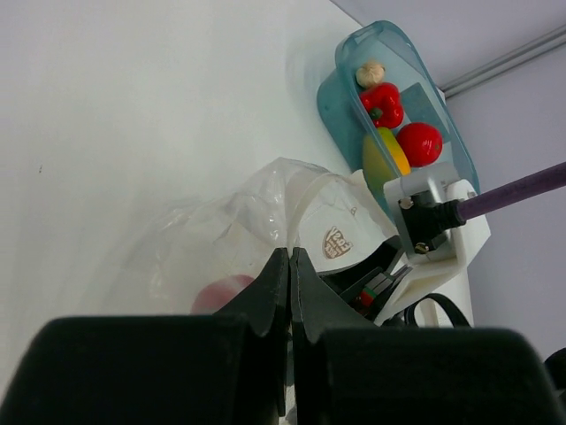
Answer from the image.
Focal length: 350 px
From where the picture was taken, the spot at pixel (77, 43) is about 12.4in away.
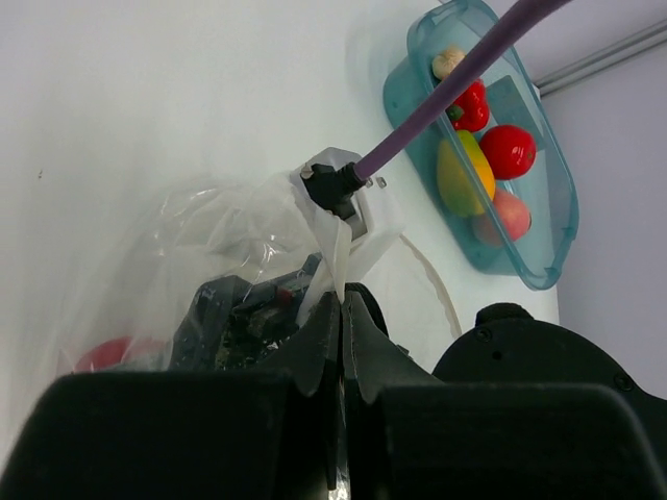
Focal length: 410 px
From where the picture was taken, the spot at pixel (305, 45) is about 16.9in away.
